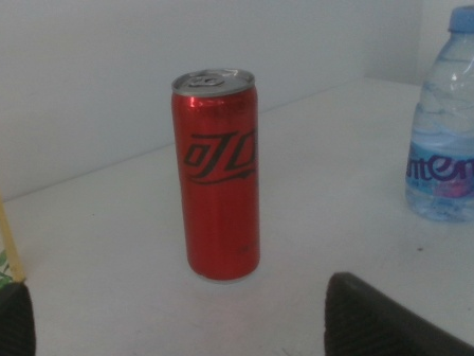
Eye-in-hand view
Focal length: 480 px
Query: Relative to where the hand is now, is the can left or right?
Result: right
Query: Tell me how much farther the gripper must advance to line up with the can. In millimetres, please.
Result: 190
